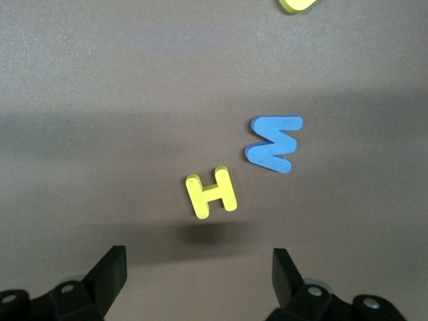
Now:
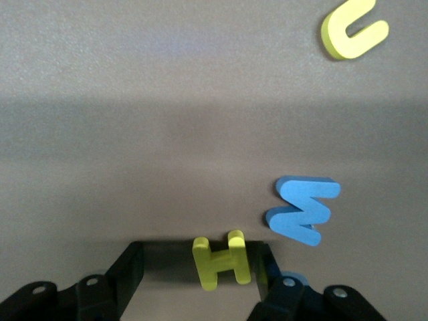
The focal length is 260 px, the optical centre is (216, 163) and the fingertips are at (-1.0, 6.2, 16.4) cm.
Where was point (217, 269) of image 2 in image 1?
[208, 199]
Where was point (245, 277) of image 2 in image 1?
[232, 204]
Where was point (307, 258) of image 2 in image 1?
[283, 186]
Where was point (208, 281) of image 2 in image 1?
[201, 209]
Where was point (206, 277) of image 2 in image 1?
[199, 206]
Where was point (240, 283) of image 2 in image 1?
[228, 210]
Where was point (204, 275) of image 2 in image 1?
[197, 205]
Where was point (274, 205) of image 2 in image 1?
[251, 142]
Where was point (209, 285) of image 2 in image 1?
[203, 213]
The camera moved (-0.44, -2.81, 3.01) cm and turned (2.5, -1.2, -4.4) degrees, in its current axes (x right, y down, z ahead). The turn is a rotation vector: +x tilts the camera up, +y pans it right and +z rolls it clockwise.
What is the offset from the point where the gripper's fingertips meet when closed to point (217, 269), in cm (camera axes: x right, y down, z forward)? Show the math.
Match in image 1: (208, 199)
Lens distortion: small
Without the rotation = (208, 199) rotated by (-2.5, 1.2, 4.4) degrees = (210, 210)
Shift in y = 210 − 269 = -59 px
Pixels from centre = 210 − 163 = 47 px
Depth = (focal length × move down − pixels from centre × move ahead) ÷ shift = (260 × (-2.81) − 47 × 3.01) ÷ (-59) = (-730.6 − 141.47) ÷ (-59) = -872.07 ÷ (-59) = 14.8 cm
Right of the camera = (x − centre x) × depth ÷ focal length = (217 − 216) × 14.8 ÷ 260 = 0.1 cm
Down from the camera = (y − centre y) × depth ÷ focal length = (269 − 163) × 14.8 ÷ 260 = 6.0 cm
From the fingertips = (right, down, depth) − fingertips = (0.1, 6.0, 14.8) − (-1.0, 6.2, 16.4) = (1.1, -0.2, -1.6) cm
Between the fingers? yes
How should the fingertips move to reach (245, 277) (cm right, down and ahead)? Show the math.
Match in image 1: (232, 204)
Lens distortion: small
Without the rotation = (232, 204) rotated by (-2.5, 1.2, 4.4) degrees = (234, 217)
Shift in y = 217 − 277 = -60 px
Pixels from centre = 217 − 163 = 54 px
Depth = (focal length × move down − pixels from centre × move ahead) ÷ shift = (260 × (-2.81) − 54 × 3.01) ÷ (-60) = (-730.6 − 162.54) ÷ (-60) = -893.14 ÷ (-60) = 14.9 cm
Right of the camera = (x − centre x) × depth ÷ focal length = (245 − 216) × 14.9 ÷ 260 = 1.7 cm
Down from the camera = (y − centre y) × depth ÷ focal length = (277 − 163) × 14.9 ÷ 260 = 6.5 cm
From the fingertips = (right, down, depth) − fingertips = (1.7, 6.5, 14.9) − (-1.0, 6.2, 16.4) = (2.7, 0.3, -1.5) cm
Between the fingers? maybe
